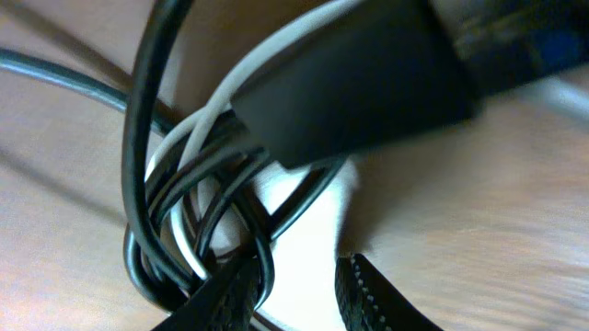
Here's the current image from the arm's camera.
the spot at (138, 304) to the spot at (73, 294) straight line (inches) ... 1.0
lens-to-spot at (24, 212) distance (inches) ... 3.7
the spot at (24, 212)–the spot at (74, 172) distance (inches) ... 1.1
spatial distance the spot at (162, 64) to the spot at (204, 244) (inches) ... 2.1
the spot at (162, 64) or the spot at (247, 233) in front ... spot at (162, 64)
